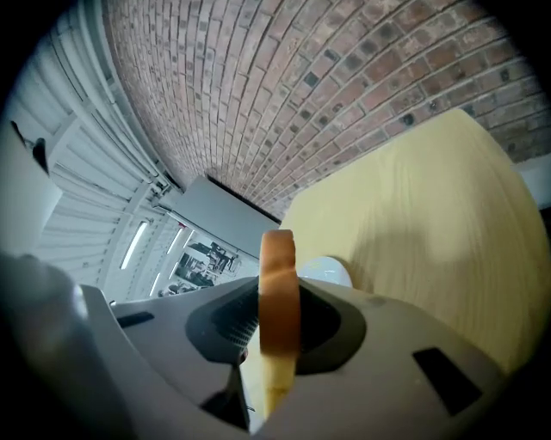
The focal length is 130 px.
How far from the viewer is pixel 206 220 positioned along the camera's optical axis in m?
1.355

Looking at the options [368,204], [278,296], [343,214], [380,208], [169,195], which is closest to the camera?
[278,296]

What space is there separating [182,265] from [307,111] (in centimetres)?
619.1

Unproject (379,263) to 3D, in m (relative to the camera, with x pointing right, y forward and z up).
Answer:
(0.139, 0.144, -0.063)

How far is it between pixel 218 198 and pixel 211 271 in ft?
15.276

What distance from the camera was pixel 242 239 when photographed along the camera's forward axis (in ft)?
4.920

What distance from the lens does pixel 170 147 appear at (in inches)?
47.54

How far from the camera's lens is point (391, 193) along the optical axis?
0.178 m

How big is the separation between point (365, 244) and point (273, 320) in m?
0.182

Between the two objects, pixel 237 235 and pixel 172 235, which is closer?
pixel 237 235

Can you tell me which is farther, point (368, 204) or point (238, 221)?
point (238, 221)

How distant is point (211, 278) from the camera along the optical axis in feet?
15.609

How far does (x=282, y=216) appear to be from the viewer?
5.204 ft

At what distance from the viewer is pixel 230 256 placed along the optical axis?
204.61 inches

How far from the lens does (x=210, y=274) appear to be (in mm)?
4777

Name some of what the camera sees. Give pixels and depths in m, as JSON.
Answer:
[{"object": "slice", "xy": [277, 283], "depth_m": 0.085}, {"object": "plate", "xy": [330, 271], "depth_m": 0.196}]

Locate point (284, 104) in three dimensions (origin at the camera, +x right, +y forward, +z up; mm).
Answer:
(31, 424, 451)

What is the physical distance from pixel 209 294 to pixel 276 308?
0.144 feet
